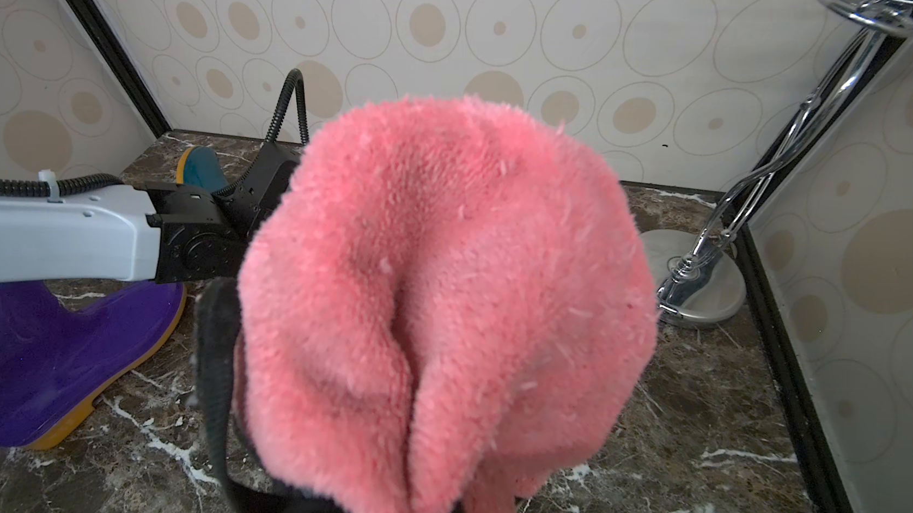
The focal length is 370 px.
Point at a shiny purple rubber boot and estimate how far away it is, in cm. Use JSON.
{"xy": [1, 364], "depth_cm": 36.8}
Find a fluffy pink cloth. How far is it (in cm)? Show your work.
Position in the image: (448, 285)
Endpoints: (334, 500), (552, 130)
Size in the image = sqrt((552 - 334)^2 + (500 - 130)^2) = 429 px
Actual size ≈ 8.1 cm
Depth = focal length * actual size / size in the image = 370 * 8.1 / 429 = 7.0 cm
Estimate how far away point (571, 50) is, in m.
0.541
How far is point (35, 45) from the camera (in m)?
0.650
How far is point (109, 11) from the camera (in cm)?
70.6
